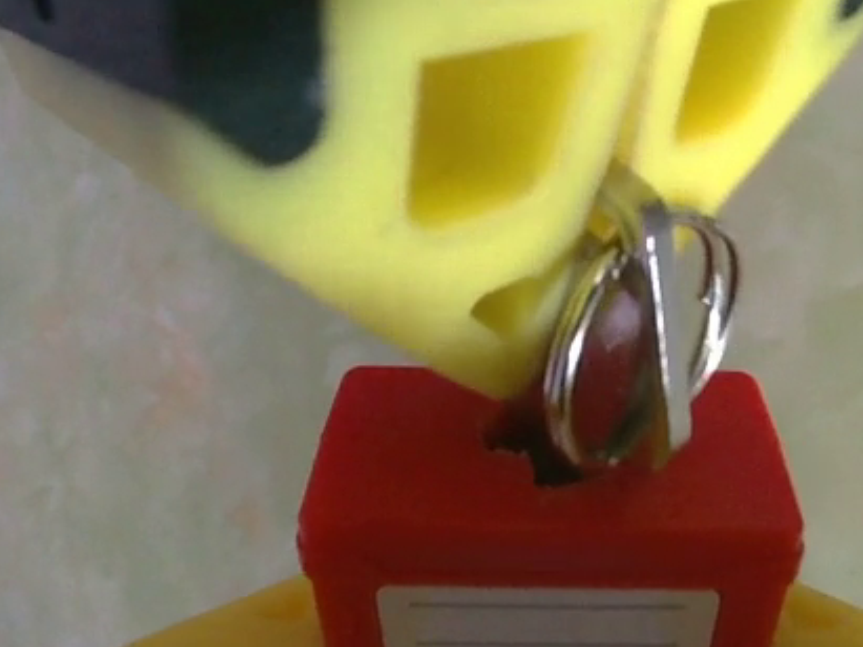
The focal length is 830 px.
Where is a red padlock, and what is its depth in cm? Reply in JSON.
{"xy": [551, 606], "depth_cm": 6.2}
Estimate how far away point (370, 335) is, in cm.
22.5
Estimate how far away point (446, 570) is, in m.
0.06
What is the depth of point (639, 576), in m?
0.06
